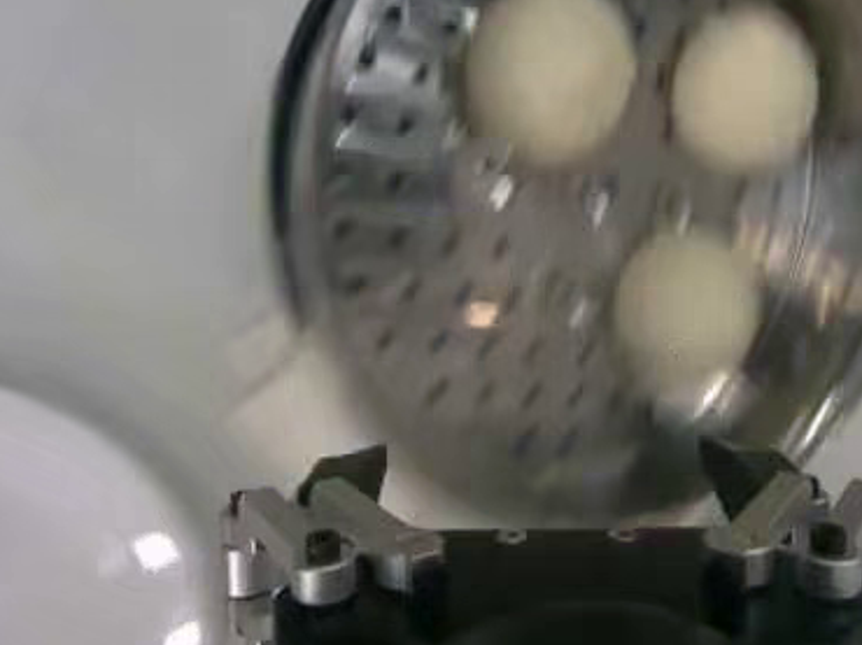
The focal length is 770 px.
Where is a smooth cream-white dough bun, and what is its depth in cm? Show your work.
Pixel: (550, 61)
Endpoints: (475, 35), (624, 100)
Size in the image = sqrt((624 - 475)**2 + (100 - 35)**2) = 163 px
True size ~ 7.0 cm
Depth = focal length * true size / size in the image = 770 * 7.0 / 163 = 33.1 cm
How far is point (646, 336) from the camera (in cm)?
38.2
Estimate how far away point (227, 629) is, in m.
0.472
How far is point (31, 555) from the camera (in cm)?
41.9
